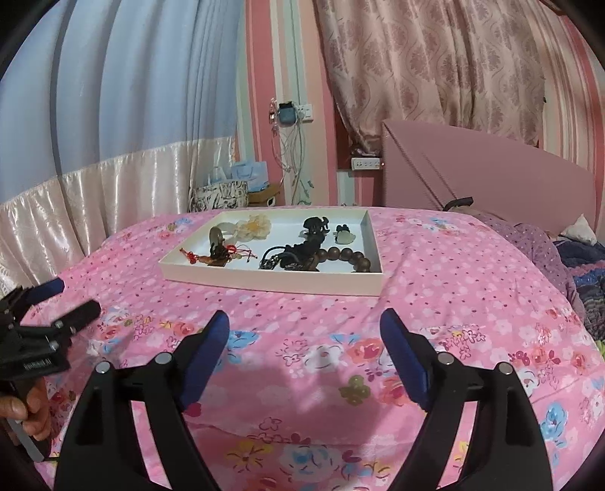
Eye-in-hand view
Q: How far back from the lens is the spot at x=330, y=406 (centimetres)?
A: 15.0
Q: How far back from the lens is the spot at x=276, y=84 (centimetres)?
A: 99.4
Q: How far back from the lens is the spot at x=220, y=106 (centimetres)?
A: 100.6
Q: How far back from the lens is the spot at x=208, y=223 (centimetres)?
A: 46.6
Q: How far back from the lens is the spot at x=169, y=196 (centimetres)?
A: 72.1
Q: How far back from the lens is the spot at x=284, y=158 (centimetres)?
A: 117.7
